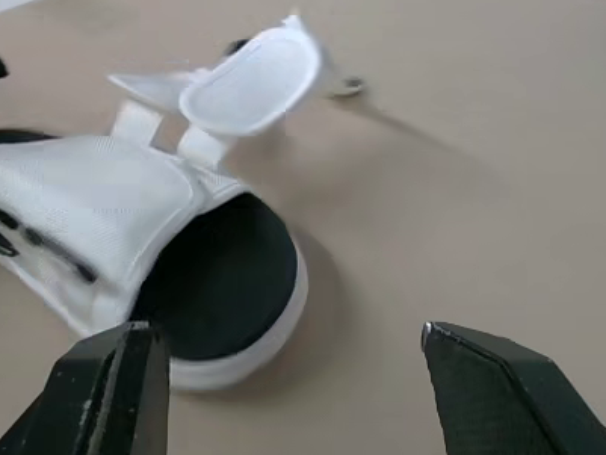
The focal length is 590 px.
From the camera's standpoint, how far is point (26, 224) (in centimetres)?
25.8

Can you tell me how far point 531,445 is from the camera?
0.068 meters

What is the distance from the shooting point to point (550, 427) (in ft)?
0.218

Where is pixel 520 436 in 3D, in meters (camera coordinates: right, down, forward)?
(0.025, 0.025, 0.070)

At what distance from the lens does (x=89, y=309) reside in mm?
245

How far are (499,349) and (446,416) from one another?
0.78 inches

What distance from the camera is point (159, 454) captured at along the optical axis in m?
0.076

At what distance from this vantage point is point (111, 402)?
65mm

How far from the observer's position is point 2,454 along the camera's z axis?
59 millimetres

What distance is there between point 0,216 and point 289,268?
13.7cm

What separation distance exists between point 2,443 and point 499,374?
0.199 ft

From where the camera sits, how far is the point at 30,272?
26.9cm

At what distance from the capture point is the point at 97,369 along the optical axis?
0.233 ft

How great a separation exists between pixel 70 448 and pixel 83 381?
0.038ft

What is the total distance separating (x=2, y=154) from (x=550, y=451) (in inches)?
11.20

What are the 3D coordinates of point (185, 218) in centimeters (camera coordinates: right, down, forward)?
(-5.0, -0.4, 24.7)

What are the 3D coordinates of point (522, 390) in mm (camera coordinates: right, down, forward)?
(26, 20, 72)
